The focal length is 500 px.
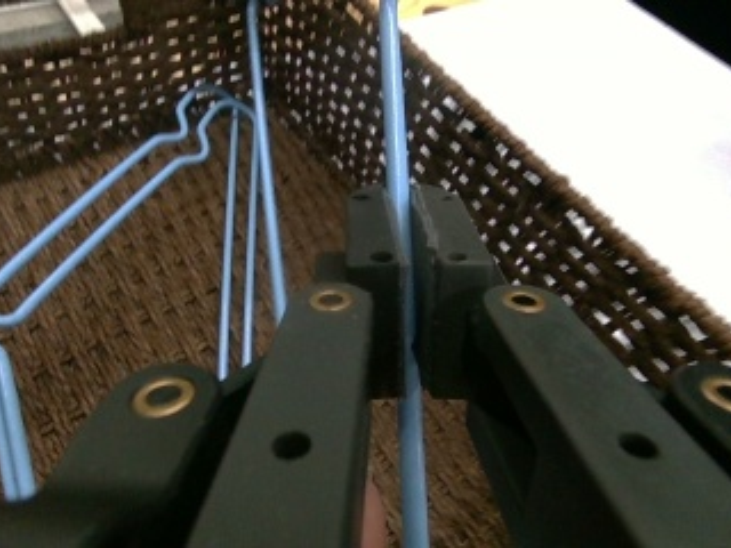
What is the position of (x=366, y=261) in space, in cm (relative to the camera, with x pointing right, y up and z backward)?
(0.0, 0.2, -9.0)

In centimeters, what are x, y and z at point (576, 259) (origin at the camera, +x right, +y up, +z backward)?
(8.6, 0.6, -20.1)

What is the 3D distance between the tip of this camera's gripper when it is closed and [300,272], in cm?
18.2

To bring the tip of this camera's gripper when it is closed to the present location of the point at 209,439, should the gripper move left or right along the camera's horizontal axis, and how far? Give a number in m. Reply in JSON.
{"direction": "left", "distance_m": 0.025}

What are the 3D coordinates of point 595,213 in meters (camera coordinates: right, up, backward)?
(0.088, 0.023, -0.190)

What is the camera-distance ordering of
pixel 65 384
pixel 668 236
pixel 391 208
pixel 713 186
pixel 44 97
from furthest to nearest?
pixel 713 186
pixel 668 236
pixel 44 97
pixel 65 384
pixel 391 208

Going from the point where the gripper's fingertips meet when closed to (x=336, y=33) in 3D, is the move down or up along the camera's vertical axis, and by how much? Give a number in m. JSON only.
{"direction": "up", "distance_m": 0.126}

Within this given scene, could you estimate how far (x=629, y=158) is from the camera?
1.389 feet

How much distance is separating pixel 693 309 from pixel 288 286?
190 millimetres

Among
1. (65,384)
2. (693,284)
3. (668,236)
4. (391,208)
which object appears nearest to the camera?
(391,208)

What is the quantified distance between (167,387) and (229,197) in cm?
24.9

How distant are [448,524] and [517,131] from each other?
0.314 metres

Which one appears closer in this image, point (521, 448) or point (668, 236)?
point (521, 448)

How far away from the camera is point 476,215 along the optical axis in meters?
0.238

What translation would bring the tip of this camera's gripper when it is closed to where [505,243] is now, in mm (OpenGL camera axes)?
(60, 10, -122)

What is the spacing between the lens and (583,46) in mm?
525

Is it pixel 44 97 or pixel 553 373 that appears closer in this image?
pixel 553 373

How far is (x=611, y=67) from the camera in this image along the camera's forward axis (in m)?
0.514

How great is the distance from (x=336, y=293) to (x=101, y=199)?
10.10 inches

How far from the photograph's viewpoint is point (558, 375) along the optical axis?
0.211 feet

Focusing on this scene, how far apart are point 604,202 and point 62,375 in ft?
1.231

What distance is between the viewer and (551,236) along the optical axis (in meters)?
0.207

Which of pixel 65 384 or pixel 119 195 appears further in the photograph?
pixel 119 195

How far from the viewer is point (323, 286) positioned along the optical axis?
3.32 inches

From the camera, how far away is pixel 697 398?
62mm

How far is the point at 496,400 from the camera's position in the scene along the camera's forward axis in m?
0.082

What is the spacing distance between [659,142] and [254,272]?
0.391 m
